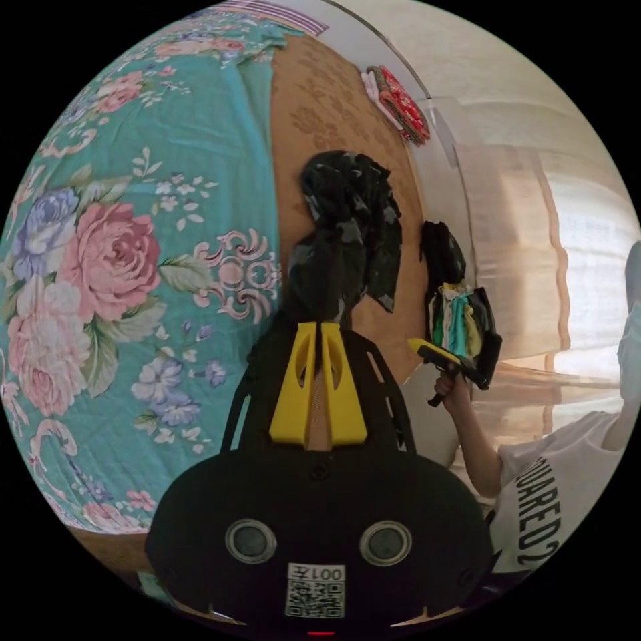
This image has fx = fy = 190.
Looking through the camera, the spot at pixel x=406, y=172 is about 79 centimeters away.
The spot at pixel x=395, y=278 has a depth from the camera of 57 centimeters.
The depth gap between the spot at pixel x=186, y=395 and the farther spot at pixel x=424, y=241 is 67 centimeters.
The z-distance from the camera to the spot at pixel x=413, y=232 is 76 centimeters.
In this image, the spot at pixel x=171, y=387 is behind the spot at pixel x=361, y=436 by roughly 10 centimeters.
